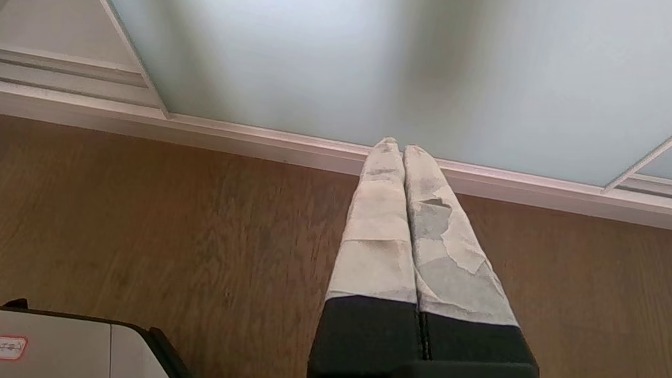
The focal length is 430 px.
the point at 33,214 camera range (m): 0.788
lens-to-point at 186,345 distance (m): 0.710
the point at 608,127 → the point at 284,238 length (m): 0.561
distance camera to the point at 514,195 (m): 0.816
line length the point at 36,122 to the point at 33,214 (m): 0.202
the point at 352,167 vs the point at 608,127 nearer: point at 608,127
